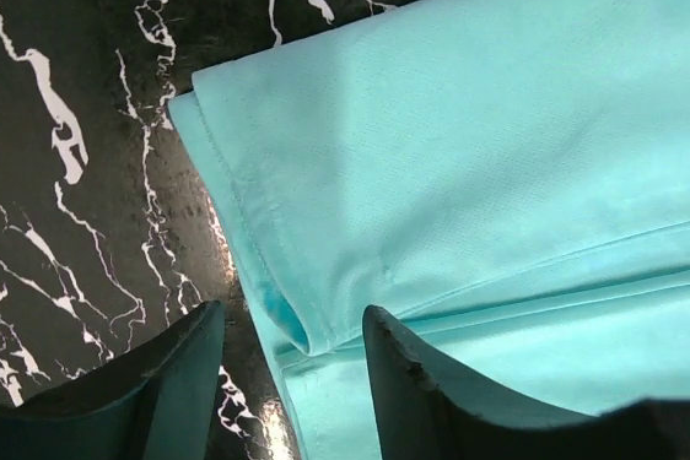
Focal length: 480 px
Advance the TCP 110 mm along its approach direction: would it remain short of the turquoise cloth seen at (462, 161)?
no
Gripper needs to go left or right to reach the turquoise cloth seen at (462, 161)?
That's right.
